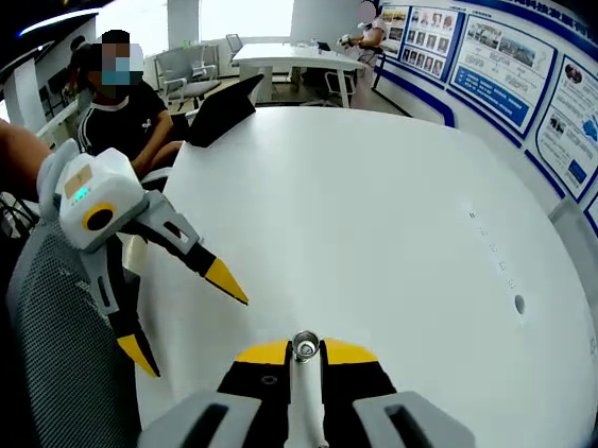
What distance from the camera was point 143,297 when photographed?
225 millimetres

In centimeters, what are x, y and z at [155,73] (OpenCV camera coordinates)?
(-254.1, -267.6, 267.1)

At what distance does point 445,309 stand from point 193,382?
0.32 m

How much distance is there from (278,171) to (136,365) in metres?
0.37

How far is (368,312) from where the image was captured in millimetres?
239

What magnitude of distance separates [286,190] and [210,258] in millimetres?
210

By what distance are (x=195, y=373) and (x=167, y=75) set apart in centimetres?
280.5

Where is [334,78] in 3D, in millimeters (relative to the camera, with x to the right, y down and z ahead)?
(328, -1441, 1849)

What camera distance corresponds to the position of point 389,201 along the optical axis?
0.37 metres

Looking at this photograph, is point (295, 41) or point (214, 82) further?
point (295, 41)

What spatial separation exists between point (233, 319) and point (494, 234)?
51.1 centimetres

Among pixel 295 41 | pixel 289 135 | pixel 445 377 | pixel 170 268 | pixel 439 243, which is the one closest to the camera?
pixel 445 377

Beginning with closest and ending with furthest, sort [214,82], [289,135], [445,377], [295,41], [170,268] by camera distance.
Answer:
[445,377]
[170,268]
[289,135]
[214,82]
[295,41]

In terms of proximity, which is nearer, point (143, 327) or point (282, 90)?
point (143, 327)

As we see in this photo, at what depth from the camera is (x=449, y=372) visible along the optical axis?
183mm

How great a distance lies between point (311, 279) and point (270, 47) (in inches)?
119.19

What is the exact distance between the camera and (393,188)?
391 mm

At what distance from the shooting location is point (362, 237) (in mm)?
310

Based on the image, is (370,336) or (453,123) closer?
(370,336)

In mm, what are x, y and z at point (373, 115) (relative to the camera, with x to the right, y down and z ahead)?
(235, -353, 634)

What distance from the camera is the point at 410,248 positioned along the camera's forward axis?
0.994 feet

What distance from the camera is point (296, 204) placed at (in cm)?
34.3

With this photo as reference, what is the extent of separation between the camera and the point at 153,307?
0.22 m
